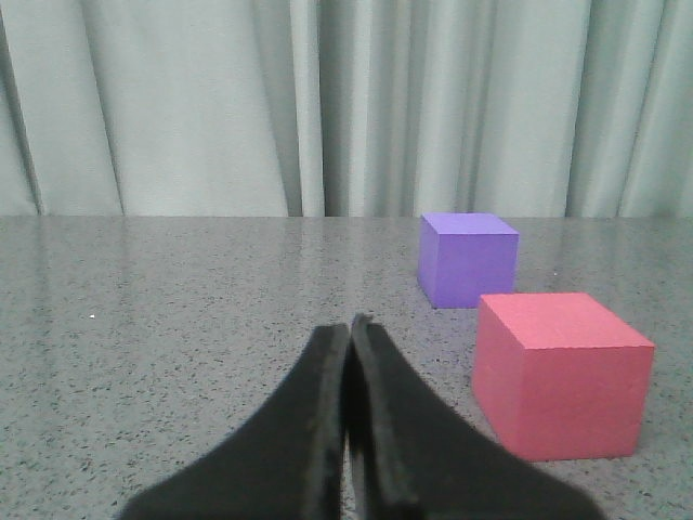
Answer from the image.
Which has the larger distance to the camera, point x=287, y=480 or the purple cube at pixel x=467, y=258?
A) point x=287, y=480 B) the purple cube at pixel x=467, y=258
B)
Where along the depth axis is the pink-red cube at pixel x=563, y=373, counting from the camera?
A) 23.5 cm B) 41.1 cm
A)
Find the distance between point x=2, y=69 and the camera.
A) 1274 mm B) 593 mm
B)
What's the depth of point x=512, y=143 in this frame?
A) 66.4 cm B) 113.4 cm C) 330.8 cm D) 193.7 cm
A)
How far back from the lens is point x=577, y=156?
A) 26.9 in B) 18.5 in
A)
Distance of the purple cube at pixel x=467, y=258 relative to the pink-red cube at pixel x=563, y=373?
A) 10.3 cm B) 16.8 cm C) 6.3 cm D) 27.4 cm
B)
